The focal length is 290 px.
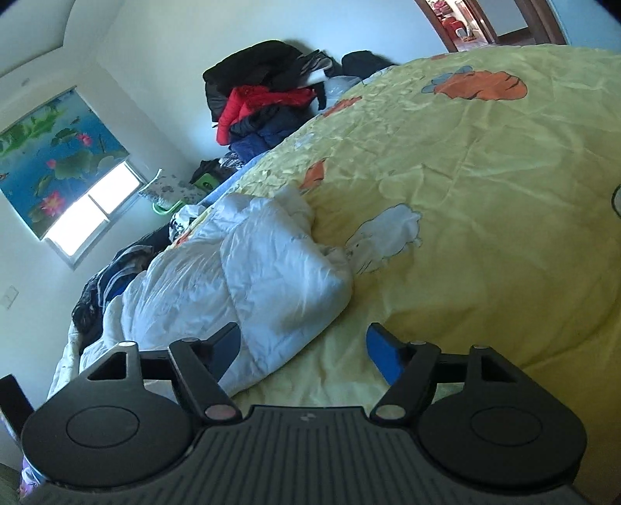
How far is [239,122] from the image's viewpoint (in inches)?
61.55

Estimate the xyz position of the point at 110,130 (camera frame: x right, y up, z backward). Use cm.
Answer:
(-193.1, 127.1, -213.2)

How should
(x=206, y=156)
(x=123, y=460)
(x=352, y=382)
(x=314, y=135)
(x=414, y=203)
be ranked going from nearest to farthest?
(x=123, y=460) < (x=352, y=382) < (x=414, y=203) < (x=314, y=135) < (x=206, y=156)

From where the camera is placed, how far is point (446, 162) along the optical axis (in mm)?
217

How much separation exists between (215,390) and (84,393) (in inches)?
1.41

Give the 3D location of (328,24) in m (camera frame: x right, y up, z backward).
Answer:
(0.146, 1.655, -1.526)

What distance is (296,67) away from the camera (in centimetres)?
155.7

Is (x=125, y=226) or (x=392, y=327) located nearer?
(x=392, y=327)

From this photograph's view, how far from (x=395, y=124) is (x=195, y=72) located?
8.121 ft

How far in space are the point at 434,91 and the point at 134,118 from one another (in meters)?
3.100

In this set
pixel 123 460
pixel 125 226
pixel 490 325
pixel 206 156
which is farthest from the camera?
pixel 206 156

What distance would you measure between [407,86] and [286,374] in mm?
530

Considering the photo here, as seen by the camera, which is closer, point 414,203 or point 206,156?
point 414,203

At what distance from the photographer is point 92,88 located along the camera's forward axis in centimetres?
196.3

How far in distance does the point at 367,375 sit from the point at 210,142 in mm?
2875

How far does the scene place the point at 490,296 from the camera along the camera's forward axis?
12.2cm

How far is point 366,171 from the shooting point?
30.5cm

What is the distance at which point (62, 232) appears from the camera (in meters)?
1.709

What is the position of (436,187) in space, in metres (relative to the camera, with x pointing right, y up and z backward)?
(0.100, 0.057, -0.205)

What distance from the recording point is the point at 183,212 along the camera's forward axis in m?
1.015

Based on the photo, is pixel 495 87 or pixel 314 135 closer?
pixel 495 87

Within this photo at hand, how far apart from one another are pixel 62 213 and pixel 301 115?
2019 mm

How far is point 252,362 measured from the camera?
17.5cm
